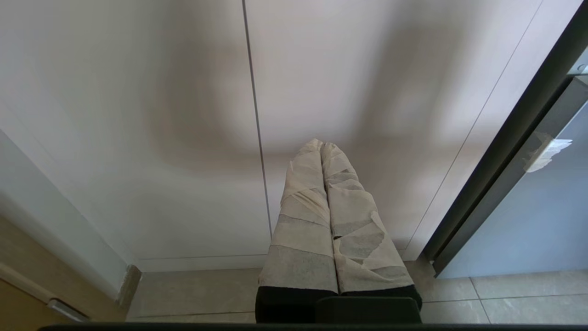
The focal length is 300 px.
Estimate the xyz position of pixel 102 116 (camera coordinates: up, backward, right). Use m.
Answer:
(0.094, -0.522, -0.337)

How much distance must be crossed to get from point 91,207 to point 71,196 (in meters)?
0.050

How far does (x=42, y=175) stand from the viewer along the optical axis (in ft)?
1.955

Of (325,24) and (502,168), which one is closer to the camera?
(325,24)

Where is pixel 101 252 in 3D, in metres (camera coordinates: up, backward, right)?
(-0.221, -0.786, -0.509)

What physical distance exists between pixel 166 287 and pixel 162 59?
824 millimetres

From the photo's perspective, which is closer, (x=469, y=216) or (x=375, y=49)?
(x=375, y=49)

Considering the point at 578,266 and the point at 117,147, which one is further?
the point at 578,266

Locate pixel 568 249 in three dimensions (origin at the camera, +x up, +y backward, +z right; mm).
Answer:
(-245, -900, 845)

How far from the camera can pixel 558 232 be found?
32.03 inches

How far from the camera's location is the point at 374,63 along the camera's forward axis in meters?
0.495

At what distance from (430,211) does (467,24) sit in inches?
20.89

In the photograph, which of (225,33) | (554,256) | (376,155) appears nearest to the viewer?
(225,33)

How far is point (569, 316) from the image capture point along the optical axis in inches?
36.34

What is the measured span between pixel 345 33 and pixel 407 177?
0.404 m

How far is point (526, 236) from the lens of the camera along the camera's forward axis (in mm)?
816

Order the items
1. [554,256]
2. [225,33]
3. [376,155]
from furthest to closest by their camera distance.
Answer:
[554,256] > [376,155] > [225,33]

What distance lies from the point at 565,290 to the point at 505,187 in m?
0.629

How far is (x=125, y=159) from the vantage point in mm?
601

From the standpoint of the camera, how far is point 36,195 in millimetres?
575

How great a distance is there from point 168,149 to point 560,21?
2.337 ft

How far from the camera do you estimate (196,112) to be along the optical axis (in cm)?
53.6

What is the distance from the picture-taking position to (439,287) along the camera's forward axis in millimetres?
1002
